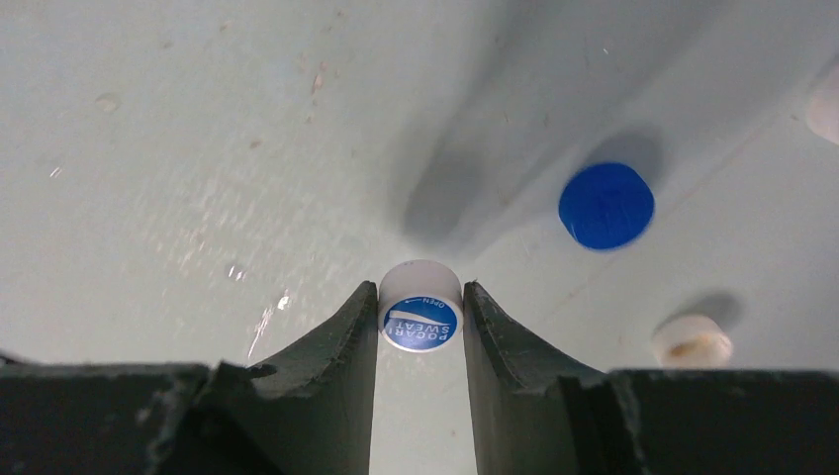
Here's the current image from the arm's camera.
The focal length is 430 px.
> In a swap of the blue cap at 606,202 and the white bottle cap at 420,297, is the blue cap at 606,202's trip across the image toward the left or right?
Left.
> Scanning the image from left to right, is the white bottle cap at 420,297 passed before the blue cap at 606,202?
Yes.
